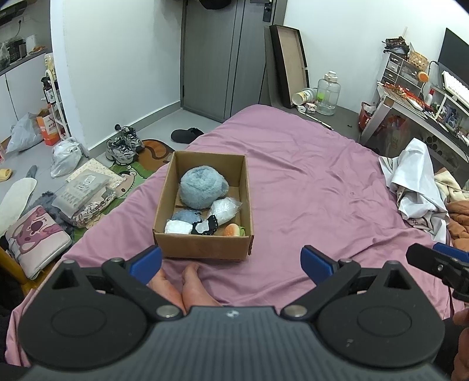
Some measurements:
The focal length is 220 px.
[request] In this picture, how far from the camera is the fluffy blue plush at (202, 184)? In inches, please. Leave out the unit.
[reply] 16.1
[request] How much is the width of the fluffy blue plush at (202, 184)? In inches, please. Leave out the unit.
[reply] 3.7
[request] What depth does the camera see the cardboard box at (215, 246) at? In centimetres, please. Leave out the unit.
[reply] 33.3
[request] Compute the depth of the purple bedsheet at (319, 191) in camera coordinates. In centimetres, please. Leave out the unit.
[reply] 52.1
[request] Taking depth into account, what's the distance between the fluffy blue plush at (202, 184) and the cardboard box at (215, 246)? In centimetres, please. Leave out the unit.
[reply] 12.9
